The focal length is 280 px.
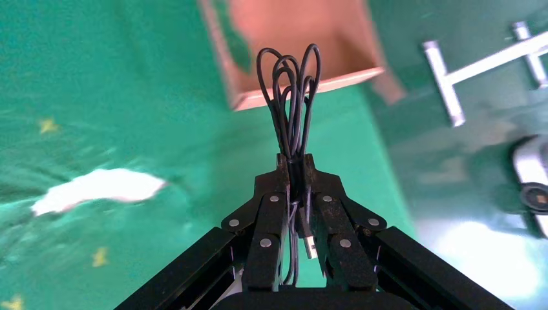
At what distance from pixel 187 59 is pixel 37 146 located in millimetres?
153

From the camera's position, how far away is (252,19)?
1.053 feet

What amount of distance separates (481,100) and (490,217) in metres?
0.181

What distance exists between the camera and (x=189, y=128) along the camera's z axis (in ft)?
0.918

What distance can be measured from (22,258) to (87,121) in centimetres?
12.1

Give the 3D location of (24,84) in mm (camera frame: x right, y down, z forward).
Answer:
(-214, -63, 238)

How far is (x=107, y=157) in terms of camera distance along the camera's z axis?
9.88 inches

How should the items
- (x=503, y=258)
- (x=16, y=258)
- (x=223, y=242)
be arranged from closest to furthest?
(x=223, y=242) → (x=16, y=258) → (x=503, y=258)

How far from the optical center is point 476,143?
0.420 meters

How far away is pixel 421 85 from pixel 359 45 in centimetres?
11.5

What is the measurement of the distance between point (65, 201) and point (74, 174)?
0.93 inches

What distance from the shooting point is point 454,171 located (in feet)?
1.295

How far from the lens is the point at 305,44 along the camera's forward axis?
0.342 m

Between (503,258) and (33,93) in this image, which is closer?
(33,93)

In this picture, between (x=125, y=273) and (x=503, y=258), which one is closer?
(x=125, y=273)

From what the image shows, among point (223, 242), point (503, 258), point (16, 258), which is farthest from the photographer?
point (503, 258)

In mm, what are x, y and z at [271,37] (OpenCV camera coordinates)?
(-5, -140, 326)

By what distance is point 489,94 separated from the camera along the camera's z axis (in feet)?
1.470

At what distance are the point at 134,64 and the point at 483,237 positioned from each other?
0.492 meters

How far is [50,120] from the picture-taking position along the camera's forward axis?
0.241 m

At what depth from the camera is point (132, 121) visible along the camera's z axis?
10.33 inches

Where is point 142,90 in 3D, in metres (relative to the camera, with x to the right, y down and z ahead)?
(-0.128, -0.066, 0.270)

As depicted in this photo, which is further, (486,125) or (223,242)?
(486,125)
